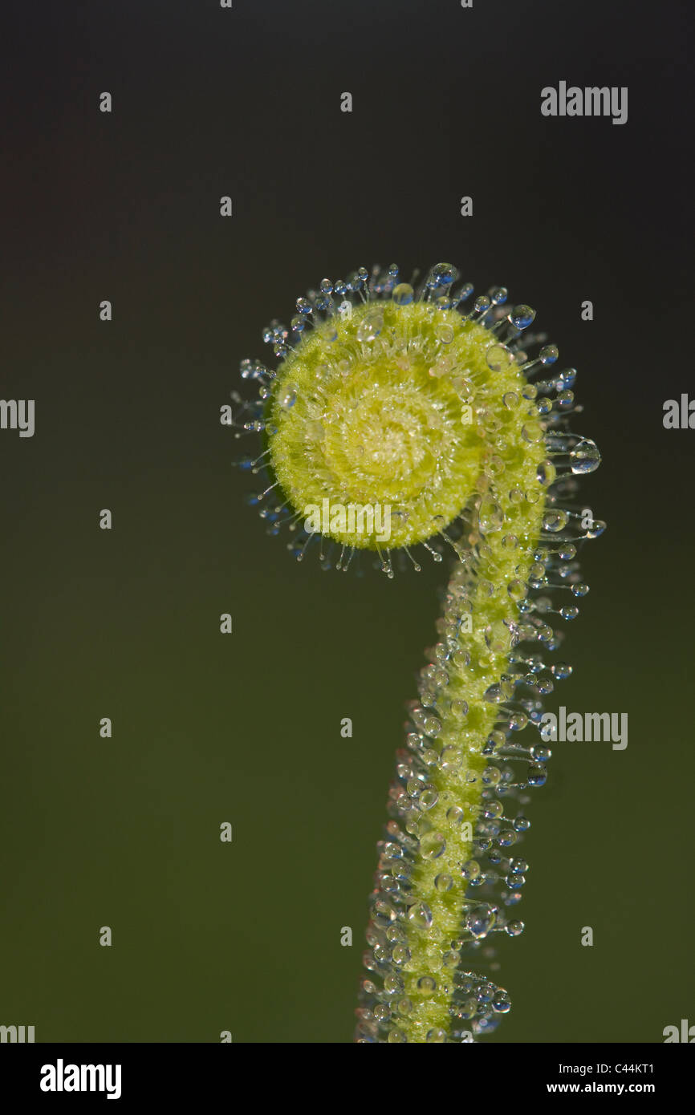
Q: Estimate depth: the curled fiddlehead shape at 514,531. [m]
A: 0.044 m
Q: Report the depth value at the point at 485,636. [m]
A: 0.044 m
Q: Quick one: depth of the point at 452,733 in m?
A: 0.044 m
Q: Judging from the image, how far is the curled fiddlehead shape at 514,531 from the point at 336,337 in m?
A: 0.007 m
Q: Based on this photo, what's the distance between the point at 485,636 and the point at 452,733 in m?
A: 0.003 m
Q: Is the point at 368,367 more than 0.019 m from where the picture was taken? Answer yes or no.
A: yes
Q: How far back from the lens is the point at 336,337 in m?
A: 0.045 m
